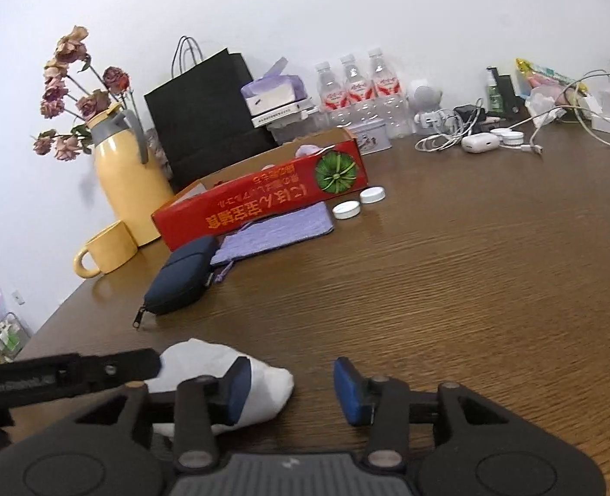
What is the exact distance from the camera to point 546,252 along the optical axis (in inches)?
7.35

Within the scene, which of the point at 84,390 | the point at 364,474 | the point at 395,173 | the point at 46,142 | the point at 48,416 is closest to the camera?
the point at 364,474

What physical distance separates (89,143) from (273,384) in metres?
0.799

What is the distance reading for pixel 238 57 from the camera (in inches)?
24.77

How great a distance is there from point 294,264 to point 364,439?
0.193 m

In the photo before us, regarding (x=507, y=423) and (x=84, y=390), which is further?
(x=84, y=390)

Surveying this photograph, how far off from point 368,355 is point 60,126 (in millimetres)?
1120

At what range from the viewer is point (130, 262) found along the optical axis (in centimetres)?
55.1

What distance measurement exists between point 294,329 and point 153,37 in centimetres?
84.6

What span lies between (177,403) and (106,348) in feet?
0.914

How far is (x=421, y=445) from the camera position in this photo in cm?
10.5

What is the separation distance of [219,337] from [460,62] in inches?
30.63

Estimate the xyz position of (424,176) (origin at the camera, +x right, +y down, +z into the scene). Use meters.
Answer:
(0.157, -0.097, 0.400)

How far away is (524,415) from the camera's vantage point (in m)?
0.102

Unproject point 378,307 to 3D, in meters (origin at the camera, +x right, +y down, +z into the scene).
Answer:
(0.048, 0.038, 0.205)

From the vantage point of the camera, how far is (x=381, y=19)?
59.5 centimetres

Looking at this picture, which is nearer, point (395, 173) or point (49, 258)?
point (395, 173)

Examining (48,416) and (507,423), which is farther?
(48,416)

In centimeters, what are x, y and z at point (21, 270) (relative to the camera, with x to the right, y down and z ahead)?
(-132.3, 5.3, 107.3)

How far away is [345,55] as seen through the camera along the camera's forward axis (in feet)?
2.102

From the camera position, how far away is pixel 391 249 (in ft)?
0.864

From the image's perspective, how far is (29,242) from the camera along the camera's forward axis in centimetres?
99.6

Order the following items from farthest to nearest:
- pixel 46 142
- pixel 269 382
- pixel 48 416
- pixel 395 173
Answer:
pixel 46 142 → pixel 395 173 → pixel 48 416 → pixel 269 382
